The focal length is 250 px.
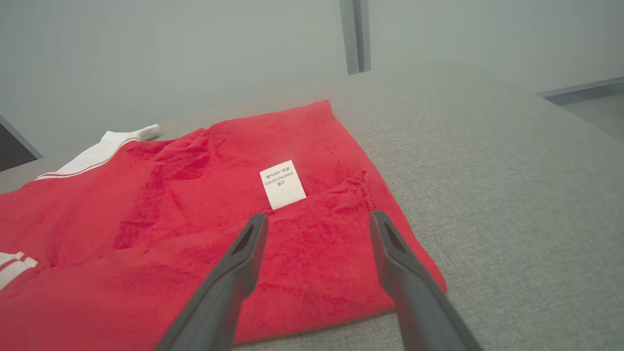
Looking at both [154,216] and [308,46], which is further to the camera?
[308,46]

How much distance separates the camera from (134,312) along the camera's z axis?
0.14m

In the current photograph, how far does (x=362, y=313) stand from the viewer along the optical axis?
12.7 cm

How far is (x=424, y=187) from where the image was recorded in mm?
187

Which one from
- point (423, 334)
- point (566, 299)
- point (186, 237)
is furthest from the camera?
point (186, 237)

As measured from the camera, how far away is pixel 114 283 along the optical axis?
0.497 feet

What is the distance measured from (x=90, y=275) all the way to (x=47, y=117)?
808mm

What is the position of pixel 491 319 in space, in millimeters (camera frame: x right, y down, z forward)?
(92, 74, 121)

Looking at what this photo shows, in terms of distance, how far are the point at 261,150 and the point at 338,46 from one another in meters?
0.52

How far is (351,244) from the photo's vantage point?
0.15m

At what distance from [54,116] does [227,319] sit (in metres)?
0.94

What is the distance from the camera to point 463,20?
0.63 m

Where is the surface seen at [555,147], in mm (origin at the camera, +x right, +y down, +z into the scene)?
(193, -23, 195)

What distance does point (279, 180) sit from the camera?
176mm

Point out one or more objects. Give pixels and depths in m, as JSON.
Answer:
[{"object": "label", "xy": [283, 184], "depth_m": 0.175}]

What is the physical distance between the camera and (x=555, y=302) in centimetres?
12.1

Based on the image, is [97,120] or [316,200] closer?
[316,200]

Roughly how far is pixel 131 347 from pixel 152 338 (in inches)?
0.46
